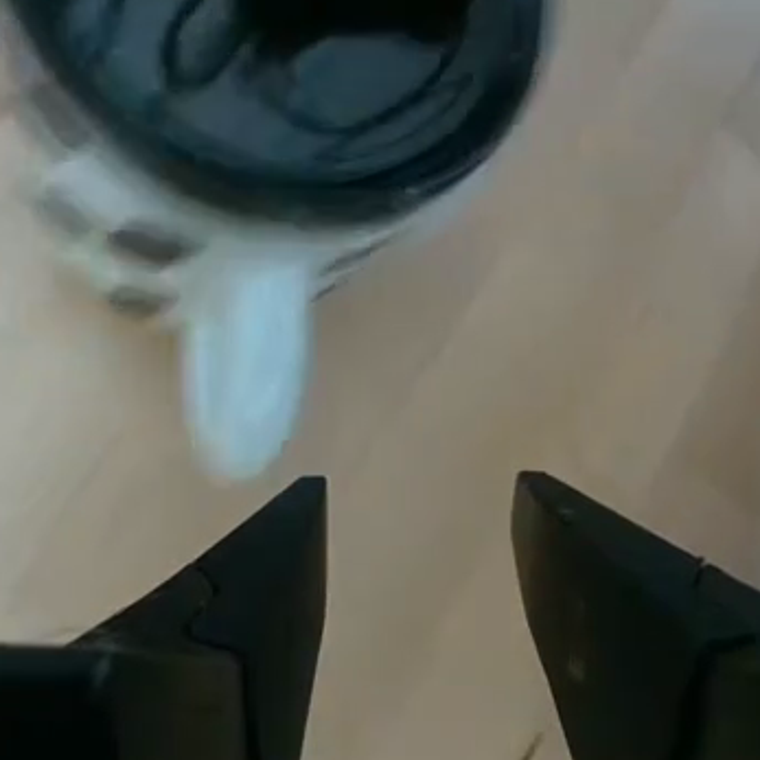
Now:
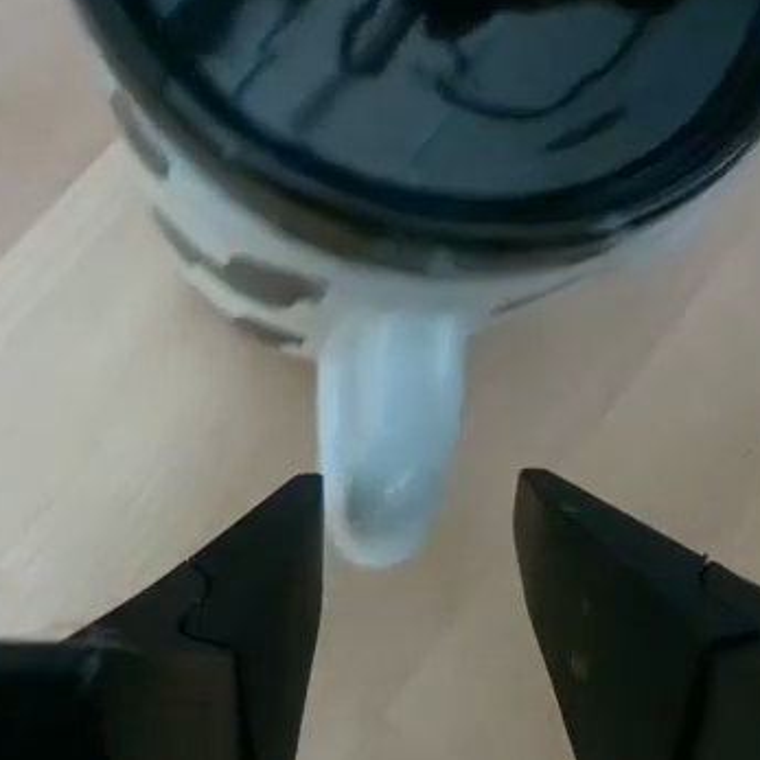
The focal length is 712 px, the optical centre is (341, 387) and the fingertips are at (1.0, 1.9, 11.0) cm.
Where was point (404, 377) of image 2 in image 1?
[261, 327]
